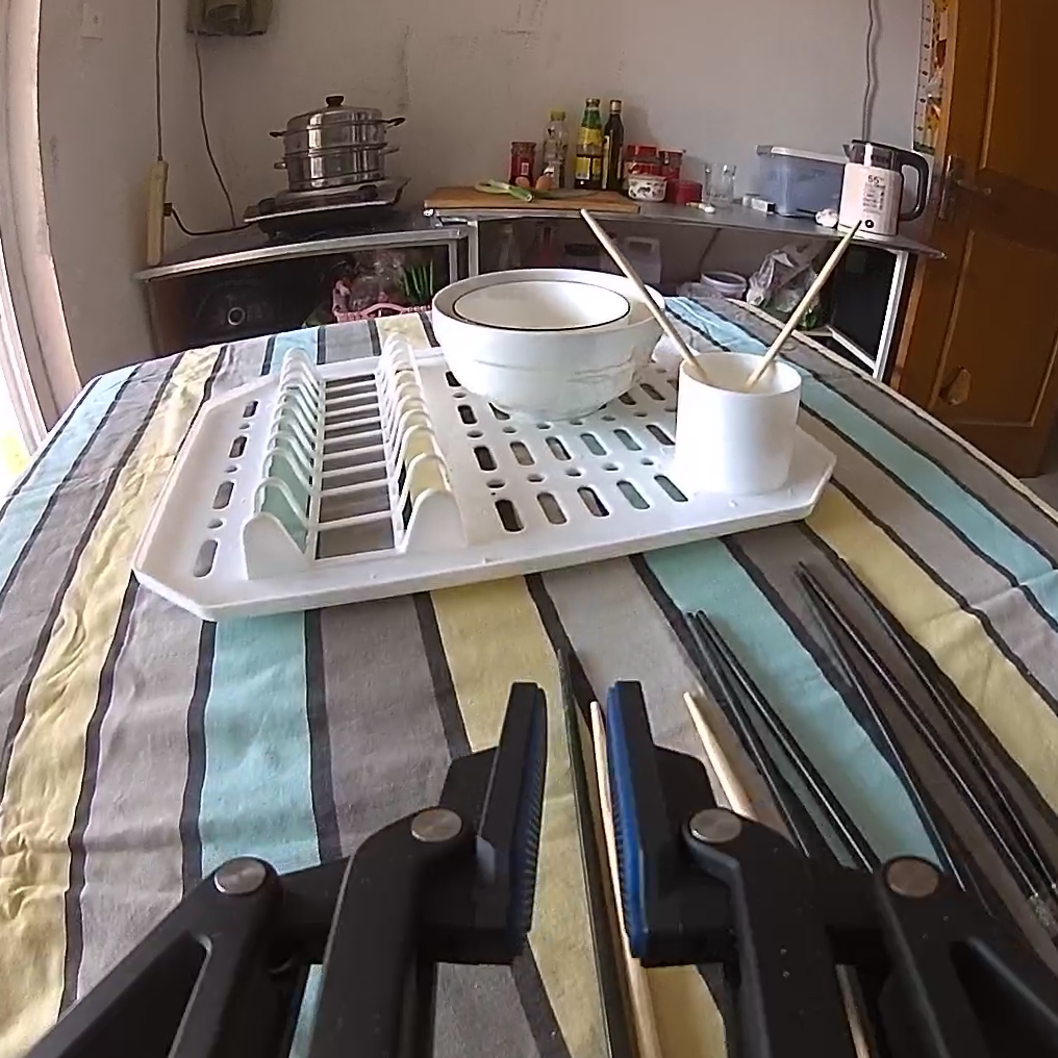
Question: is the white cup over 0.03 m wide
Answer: yes

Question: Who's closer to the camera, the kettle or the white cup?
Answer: the white cup

